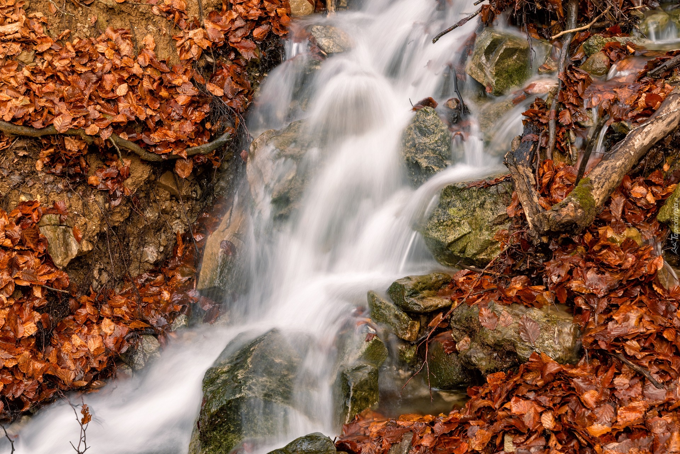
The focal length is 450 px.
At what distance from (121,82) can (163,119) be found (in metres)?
0.53

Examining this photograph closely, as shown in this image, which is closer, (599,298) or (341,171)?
(599,298)

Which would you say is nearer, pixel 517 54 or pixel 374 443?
pixel 374 443

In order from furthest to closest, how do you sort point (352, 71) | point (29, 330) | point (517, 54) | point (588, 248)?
point (352, 71), point (517, 54), point (29, 330), point (588, 248)

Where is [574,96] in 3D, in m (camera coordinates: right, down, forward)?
(1.98, -1.10, 3.79)

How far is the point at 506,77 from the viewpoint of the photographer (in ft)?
15.8

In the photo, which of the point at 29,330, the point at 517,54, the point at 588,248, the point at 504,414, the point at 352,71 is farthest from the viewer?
the point at 352,71

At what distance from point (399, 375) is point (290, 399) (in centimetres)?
87

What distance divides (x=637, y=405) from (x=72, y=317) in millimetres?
4675

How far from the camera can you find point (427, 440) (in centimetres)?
278

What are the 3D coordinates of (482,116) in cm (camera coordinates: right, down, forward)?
(151, -117, 477)

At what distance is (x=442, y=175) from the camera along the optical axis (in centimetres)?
449

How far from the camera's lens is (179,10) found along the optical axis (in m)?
5.18

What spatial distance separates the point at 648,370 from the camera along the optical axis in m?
2.46

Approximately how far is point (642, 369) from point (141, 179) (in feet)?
15.7

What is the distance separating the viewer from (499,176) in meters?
3.92

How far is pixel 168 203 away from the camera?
17.5ft

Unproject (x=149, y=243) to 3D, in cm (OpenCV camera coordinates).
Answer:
(-220, 19, 520)

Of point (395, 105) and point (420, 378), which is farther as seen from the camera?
point (395, 105)

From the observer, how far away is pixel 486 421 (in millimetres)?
2691

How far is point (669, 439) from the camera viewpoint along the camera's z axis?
216 centimetres

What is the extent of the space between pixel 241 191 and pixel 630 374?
4.37m

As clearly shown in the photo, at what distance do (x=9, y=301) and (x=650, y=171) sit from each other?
17.5ft
